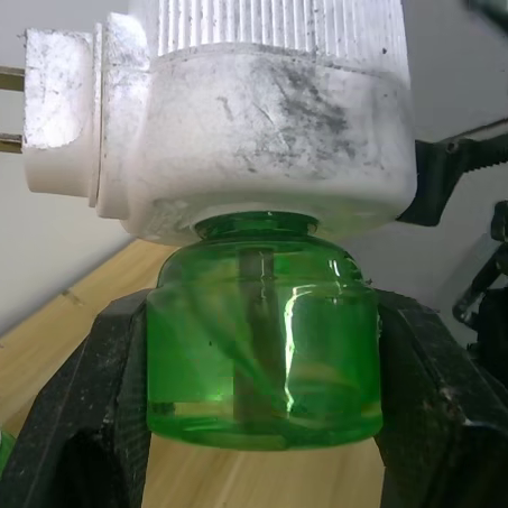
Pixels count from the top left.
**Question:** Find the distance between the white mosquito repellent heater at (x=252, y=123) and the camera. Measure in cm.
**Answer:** 6.5 cm

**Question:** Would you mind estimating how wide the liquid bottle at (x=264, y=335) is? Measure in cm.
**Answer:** 4.1 cm

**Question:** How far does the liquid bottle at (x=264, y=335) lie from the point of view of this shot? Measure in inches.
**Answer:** 2.7 in

